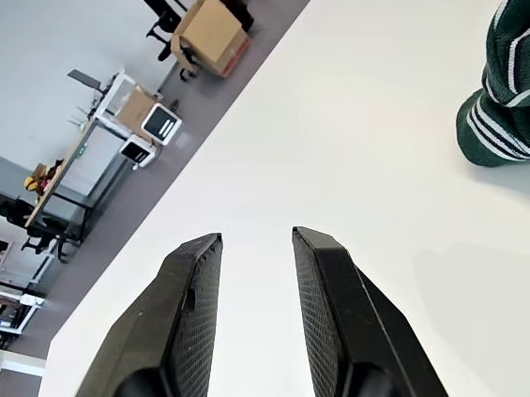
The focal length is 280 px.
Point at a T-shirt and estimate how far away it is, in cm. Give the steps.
Location: (502, 99)
Edge pixels: (492, 17), (492, 166)
Size in pixels = 166 - 17 = 149 px
Physical size ≈ 8.2 cm
Depth = focal length · physical size / size in pixels = 280 · 8.2 / 149 = 15.4 cm
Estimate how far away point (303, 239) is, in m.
0.08
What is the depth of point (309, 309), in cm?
7.5
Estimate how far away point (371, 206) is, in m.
0.22
